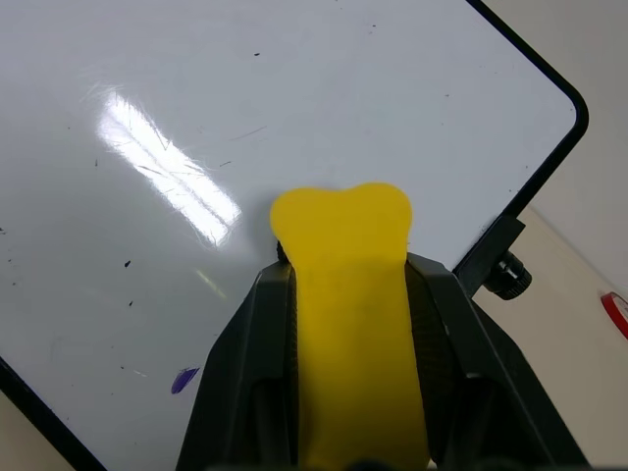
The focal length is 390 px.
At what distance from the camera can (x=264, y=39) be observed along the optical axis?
117mm

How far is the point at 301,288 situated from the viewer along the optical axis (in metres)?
0.09

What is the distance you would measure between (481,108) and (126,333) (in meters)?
0.12

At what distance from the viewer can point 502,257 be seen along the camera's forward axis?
0.12m

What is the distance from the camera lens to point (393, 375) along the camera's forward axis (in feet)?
0.27

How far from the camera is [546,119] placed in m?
0.13

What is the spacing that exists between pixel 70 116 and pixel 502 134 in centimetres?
12.9

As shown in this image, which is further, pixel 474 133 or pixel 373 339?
pixel 474 133

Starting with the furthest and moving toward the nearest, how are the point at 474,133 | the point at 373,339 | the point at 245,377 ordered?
the point at 474,133, the point at 373,339, the point at 245,377

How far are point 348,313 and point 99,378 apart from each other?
0.06m

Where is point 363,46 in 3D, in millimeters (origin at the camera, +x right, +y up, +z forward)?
(17, 60, 123)

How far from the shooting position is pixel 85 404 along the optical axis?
0.09 metres

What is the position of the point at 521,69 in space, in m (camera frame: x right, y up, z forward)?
(0.071, 0.056, 0.129)

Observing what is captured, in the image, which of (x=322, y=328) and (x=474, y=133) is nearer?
(x=322, y=328)

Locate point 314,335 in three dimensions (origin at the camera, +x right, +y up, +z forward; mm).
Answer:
(1, -22, 86)

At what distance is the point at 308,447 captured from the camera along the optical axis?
0.08 metres

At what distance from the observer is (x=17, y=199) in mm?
98

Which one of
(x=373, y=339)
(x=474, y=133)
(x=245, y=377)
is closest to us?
(x=245, y=377)

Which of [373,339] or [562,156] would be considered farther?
[562,156]

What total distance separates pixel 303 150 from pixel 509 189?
0.07m

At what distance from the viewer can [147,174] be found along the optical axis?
0.11 metres

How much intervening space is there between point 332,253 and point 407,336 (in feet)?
0.08

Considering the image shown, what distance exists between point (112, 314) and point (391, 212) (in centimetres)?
7.5
